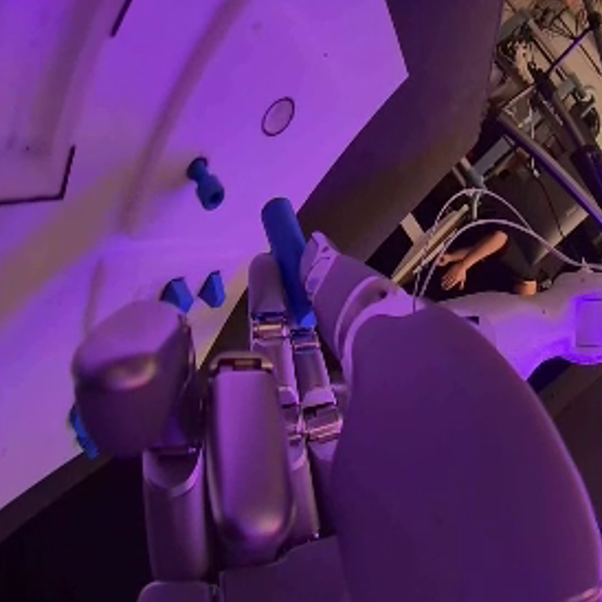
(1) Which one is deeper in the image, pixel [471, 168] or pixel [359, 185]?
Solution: Pixel [471, 168] is the farther one.
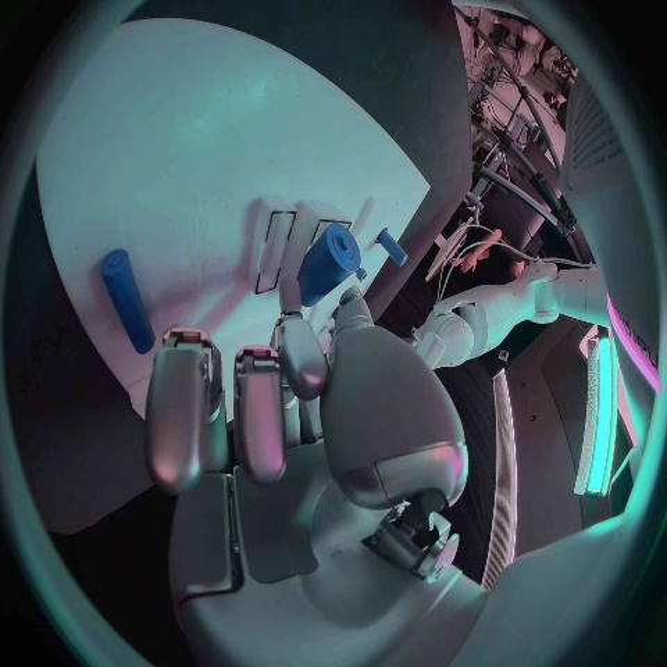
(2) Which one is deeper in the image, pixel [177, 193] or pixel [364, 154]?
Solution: Pixel [364, 154] is the farther one.
